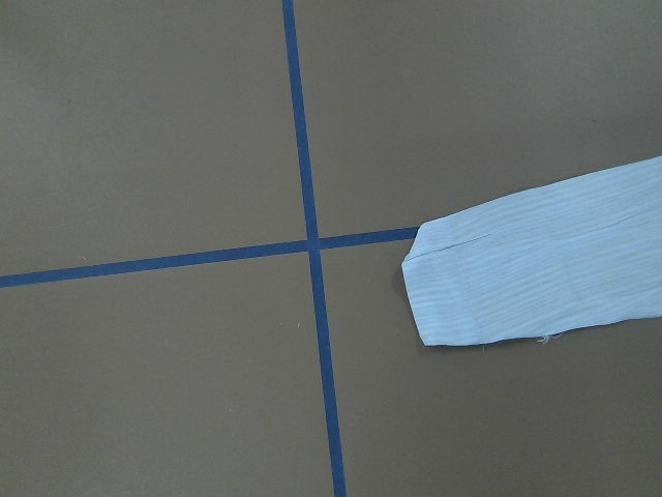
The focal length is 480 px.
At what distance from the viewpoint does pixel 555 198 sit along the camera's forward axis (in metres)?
0.414

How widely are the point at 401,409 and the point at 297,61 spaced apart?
319 mm

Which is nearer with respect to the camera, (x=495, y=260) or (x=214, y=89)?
(x=495, y=260)

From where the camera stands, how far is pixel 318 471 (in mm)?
395

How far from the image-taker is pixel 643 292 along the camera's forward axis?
0.401 meters

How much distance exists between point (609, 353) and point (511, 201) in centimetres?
15.0

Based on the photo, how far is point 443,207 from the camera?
0.418 meters

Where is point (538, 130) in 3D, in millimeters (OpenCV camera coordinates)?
(182, -106, 423)

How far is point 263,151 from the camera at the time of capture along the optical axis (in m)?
0.429

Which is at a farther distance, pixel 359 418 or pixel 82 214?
pixel 82 214

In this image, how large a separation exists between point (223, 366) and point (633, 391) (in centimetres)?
34.1

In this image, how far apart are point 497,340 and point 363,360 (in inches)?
4.41

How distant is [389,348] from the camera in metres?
0.405

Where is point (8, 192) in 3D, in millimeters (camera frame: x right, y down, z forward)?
(-291, -54, 433)

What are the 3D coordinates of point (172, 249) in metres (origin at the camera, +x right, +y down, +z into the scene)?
(-0.139, -0.002, 0.421)

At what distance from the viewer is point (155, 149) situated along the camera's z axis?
17.02 inches

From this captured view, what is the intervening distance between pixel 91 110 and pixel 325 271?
10.25 inches

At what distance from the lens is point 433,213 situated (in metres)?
0.418

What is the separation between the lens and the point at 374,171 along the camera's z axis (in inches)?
16.68

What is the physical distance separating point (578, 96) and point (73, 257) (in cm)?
46.8
